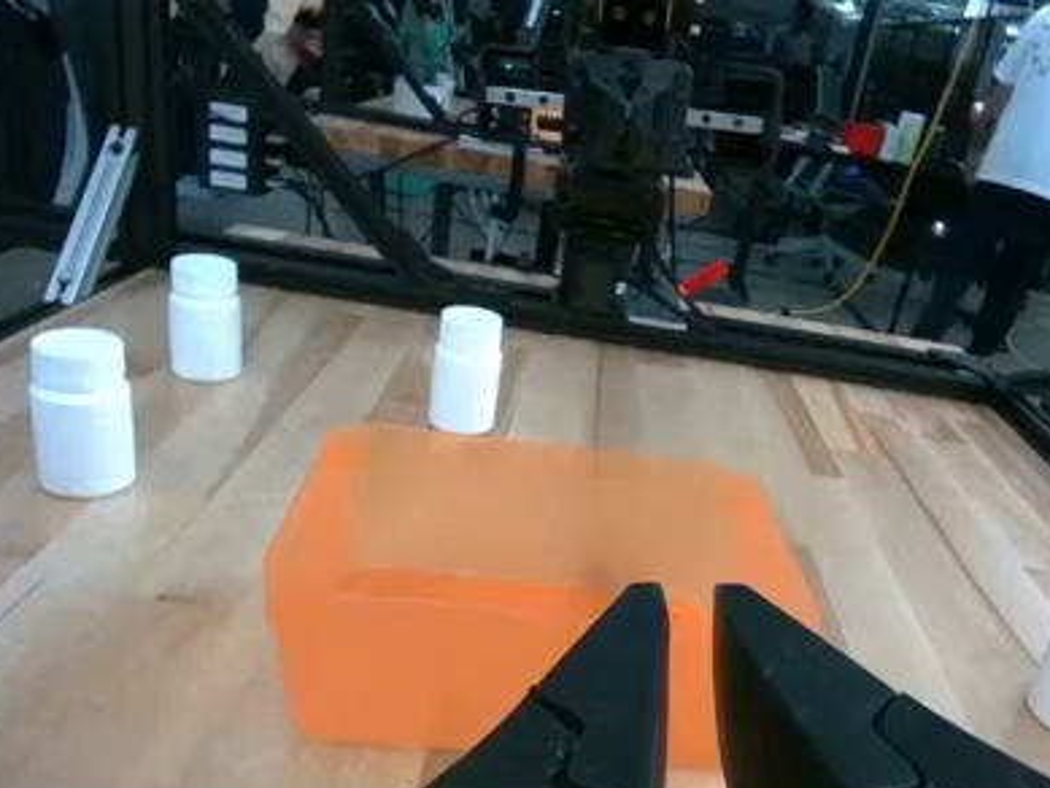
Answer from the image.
Relative to the bottle at 79,389, is the camera's pointing error a leftward one?
no
When the bottle at 79,389 is dragged toward the photo's centre, which side of it trails, right or left?
left
